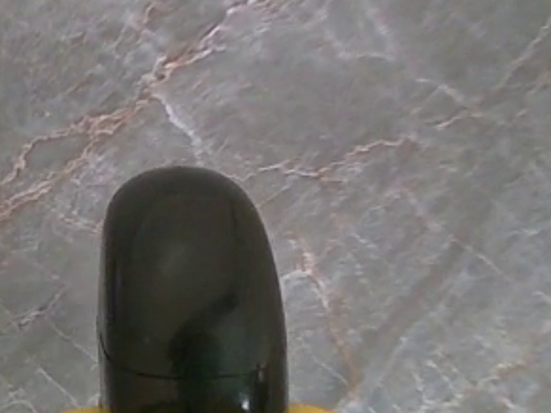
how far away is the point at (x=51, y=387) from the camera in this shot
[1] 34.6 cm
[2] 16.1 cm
2
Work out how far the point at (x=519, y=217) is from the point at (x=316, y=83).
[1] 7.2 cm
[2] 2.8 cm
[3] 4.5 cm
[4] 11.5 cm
1
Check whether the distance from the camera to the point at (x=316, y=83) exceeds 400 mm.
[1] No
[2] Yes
1
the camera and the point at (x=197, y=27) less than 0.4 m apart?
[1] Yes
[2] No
1
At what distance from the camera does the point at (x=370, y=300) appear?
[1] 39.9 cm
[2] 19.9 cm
2
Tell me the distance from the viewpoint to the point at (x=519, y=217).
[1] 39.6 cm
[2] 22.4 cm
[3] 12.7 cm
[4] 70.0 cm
2
